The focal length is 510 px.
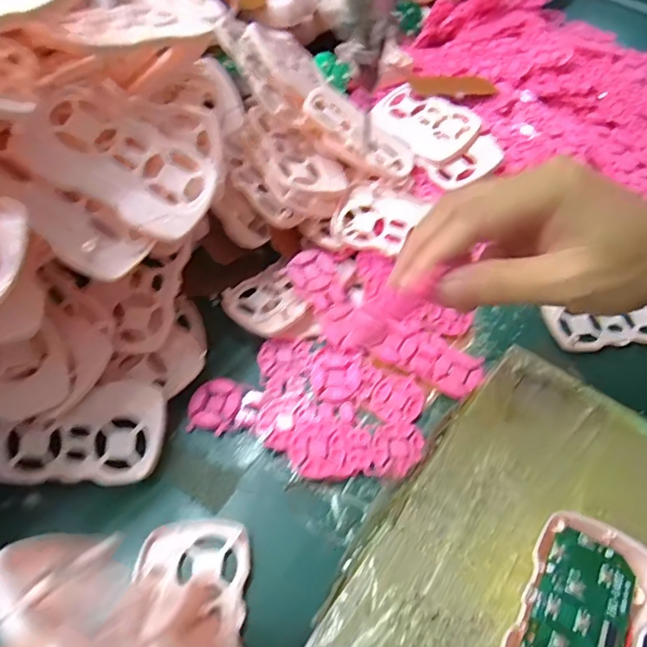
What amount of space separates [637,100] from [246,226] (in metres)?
0.38

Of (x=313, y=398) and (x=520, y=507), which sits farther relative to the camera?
(x=313, y=398)

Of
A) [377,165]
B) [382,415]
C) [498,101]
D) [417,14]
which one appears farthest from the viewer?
[417,14]

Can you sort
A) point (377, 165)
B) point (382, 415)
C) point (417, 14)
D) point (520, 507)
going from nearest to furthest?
point (520, 507) → point (382, 415) → point (377, 165) → point (417, 14)

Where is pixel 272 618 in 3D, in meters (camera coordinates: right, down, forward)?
(-0.024, 0.146, 0.254)

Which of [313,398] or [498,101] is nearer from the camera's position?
[313,398]

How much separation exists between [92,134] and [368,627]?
27.5 cm

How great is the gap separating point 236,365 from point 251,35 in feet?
0.72

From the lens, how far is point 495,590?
229 mm

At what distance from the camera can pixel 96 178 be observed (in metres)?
0.27

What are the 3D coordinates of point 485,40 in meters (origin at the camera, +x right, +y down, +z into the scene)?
(0.159, -0.275, 0.488)

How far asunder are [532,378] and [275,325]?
16.2cm

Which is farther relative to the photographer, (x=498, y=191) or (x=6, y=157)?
(x=6, y=157)

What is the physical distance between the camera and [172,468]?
29.9 cm

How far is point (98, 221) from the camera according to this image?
268 millimetres

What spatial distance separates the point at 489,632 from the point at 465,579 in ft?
0.08

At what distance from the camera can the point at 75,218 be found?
263mm

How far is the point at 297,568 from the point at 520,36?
0.50 metres

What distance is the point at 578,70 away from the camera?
462 millimetres

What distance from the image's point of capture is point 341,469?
0.28 meters

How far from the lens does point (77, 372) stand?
0.30 m

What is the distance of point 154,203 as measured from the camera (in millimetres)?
273

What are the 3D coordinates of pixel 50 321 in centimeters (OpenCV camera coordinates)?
(-15.0, -0.1, 30.3)
